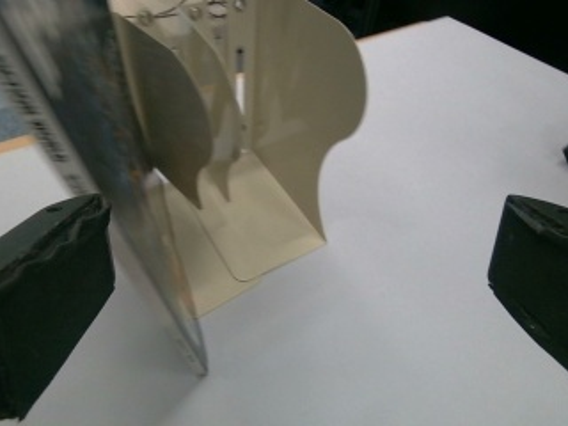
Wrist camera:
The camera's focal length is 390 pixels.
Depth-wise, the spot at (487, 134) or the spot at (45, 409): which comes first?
spot at (45, 409)
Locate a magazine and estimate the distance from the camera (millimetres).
(91, 160), 106 millimetres
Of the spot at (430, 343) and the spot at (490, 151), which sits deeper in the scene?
spot at (490, 151)
